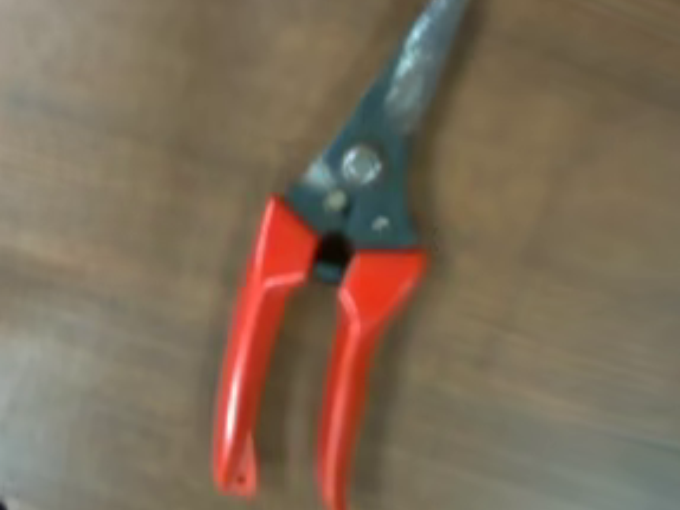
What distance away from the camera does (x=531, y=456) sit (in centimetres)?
25.1

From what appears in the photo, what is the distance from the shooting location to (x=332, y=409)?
9.40 inches

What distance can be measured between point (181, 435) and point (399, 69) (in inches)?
5.48

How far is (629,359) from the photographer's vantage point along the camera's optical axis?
0.240 m

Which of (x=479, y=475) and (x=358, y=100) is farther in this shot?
(x=479, y=475)

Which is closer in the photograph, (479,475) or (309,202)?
(309,202)

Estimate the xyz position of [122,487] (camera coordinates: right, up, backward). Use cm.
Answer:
(-7.4, -7.9, -26.8)

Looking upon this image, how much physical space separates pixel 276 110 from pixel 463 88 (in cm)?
5.6

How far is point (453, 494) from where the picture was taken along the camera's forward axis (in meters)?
0.256

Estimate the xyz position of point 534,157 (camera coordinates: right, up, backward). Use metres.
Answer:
(0.059, 0.029, -0.229)

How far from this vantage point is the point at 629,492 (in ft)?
0.821

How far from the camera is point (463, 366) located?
0.245 metres

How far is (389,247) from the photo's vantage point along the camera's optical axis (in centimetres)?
22.5

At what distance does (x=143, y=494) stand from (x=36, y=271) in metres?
0.084

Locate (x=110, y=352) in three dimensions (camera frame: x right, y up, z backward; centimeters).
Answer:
(-7.4, -3.2, -25.7)

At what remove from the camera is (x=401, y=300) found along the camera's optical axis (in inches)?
8.96

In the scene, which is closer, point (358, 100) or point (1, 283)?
point (358, 100)

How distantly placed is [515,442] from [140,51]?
0.170m

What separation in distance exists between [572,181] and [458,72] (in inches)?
1.87

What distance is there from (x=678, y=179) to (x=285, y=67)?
123 mm

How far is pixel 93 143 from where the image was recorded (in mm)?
241
